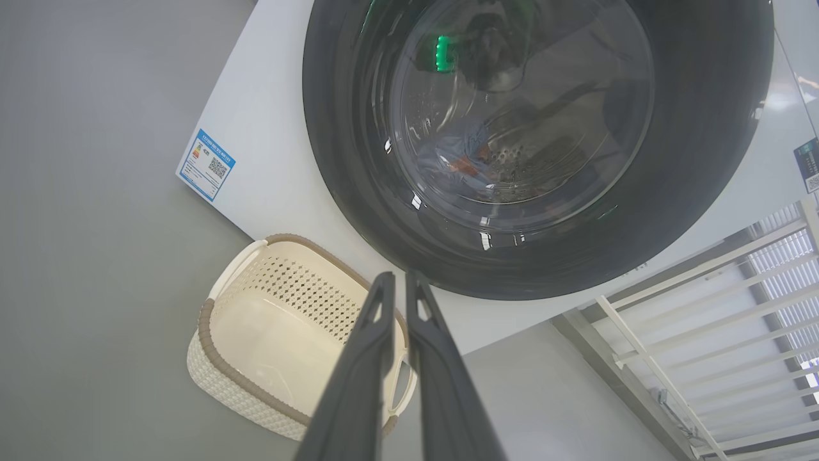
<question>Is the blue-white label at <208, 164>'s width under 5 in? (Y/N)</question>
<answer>Y</answer>
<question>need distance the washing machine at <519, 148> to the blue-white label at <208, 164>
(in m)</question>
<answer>~0.472 m</answer>
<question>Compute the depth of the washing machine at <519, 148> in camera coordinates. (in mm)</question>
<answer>~399 mm</answer>
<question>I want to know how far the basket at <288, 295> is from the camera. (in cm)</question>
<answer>~55.1 cm</answer>
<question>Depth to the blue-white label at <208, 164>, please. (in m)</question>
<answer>~0.488 m</answer>
